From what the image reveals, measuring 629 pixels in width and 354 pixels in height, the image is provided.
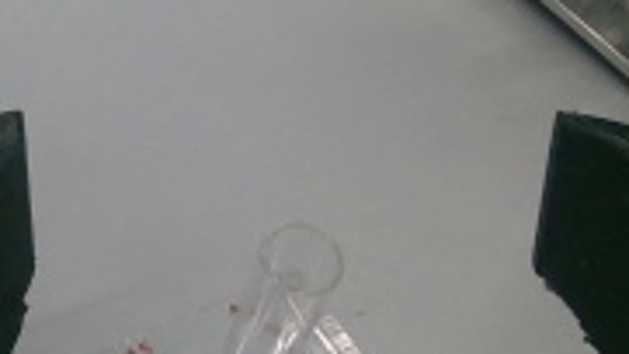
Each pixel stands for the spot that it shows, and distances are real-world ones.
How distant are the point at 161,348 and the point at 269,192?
132 millimetres

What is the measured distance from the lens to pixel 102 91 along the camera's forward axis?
287 mm

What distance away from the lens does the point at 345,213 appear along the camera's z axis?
28.5cm

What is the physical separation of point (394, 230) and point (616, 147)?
7.70 inches

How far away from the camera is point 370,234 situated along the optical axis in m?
0.282

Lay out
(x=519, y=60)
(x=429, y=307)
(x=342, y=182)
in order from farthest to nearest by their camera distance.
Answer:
(x=519, y=60) → (x=342, y=182) → (x=429, y=307)

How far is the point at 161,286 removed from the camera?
0.242m

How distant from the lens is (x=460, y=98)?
0.348m

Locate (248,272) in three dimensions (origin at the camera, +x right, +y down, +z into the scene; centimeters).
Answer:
(-2.3, 3.2, 25.6)

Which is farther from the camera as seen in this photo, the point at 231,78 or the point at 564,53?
the point at 564,53

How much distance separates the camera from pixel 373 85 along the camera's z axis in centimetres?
33.7

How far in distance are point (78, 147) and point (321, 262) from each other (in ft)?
0.526

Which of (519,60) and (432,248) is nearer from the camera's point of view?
(432,248)

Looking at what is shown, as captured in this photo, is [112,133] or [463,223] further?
[463,223]

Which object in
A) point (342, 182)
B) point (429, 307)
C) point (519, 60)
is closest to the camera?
point (429, 307)

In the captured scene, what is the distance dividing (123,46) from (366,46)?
0.113 meters

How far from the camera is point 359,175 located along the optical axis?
0.984 ft

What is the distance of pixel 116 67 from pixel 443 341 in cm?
16.1

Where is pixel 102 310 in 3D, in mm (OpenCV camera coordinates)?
(-66, 42, 230)

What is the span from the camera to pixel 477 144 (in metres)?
0.332

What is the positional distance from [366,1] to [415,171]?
10.8 cm

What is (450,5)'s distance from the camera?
0.393 m

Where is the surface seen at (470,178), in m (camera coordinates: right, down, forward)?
(0.061, 0.000, 0.316)
